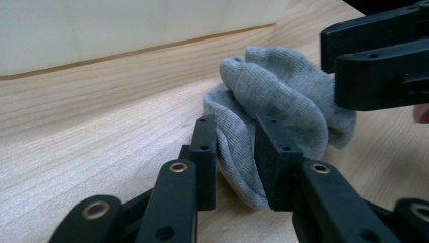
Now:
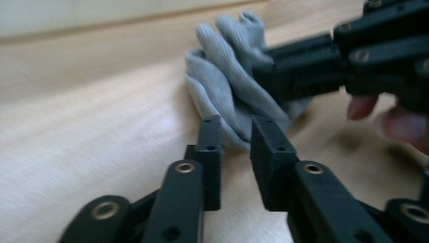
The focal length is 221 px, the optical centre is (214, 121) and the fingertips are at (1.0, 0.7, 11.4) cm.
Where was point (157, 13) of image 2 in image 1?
[160, 44]
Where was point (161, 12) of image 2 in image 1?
[165, 43]
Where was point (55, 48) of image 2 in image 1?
[55, 81]
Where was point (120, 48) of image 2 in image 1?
[122, 79]
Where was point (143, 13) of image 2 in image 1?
[146, 43]
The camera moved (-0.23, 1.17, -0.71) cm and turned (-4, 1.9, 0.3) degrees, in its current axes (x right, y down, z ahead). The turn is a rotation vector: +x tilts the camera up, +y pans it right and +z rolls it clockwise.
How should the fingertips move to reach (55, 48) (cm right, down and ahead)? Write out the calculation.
In image 1: (55, 81)
Lens distortion: small
With the camera's turn undone = (55, 81) rotated by (4, -1.9, -0.3) degrees = (41, 64)
Parallax in y = 64 - 48 = 16 px
Pixels from centre = 64 - 121 = -57 px
Depth = (focal length * move down - pixels from centre * move ahead) / parallax = (221 * 1.17 - (-57) * (-0.71)) / 16 = (258.57 - 40.47) / 16 = 218.1 / 16 = 13.6 cm
Right of the camera ≈ -10.0 cm
Down from the camera ≈ -4.6 cm
Offset = (right, down, depth) - fingertips = (-10.0, -4.6, 13.6) - (1.0, 0.7, 11.4) = (-11.0, -5.3, 2.2) cm
Would closing now pinch that exact spot? no
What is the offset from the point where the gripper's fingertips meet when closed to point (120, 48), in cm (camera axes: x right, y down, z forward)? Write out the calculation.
In image 1: (122, 79)
Lens distortion: small
With the camera's turn undone = (122, 79) rotated by (4, -1.9, -0.3) degrees = (111, 63)
Parallax in y = 63 - 48 = 15 px
Pixels from centre = 63 - 121 = -58 px
Depth = (focal length * move down - pixels from centre * move ahead) / parallax = (221 * 1.17 - (-58) * (-0.71)) / 15 = (258.57 - 41.18) / 15 = 217.39 / 15 = 14.5 cm
Right of the camera = (x - centre x) * depth / focal length = (120 - 214) * 14.5 / 221 = -6.2 cm
Down from the camera = (y - centre y) * depth / focal length = (48 - 121) * 14.5 / 221 = -4.8 cm
Offset = (right, down, depth) - fingertips = (-6.2, -4.8, 14.5) - (1.0, 0.7, 11.4) = (-7.2, -5.5, 3.1) cm
Would closing now pinch that exact spot? no
